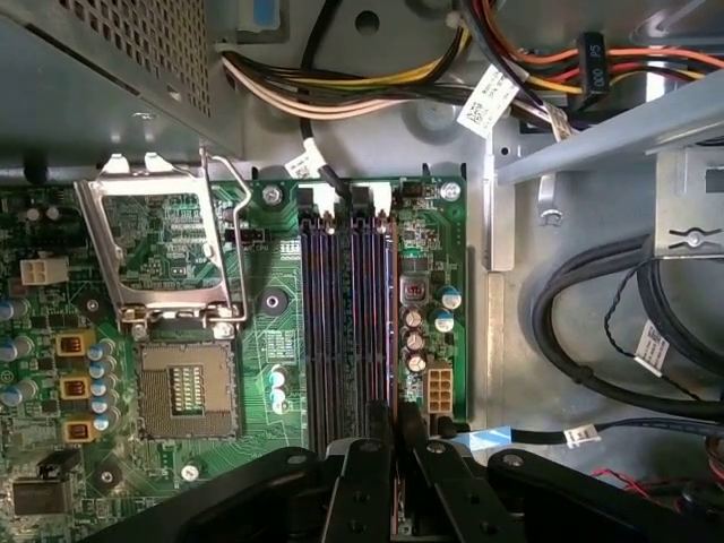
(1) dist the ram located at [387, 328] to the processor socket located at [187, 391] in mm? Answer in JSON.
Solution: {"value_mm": 89}
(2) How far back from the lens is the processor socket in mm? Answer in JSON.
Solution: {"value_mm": 187}
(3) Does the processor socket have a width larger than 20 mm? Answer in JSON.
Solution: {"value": true}
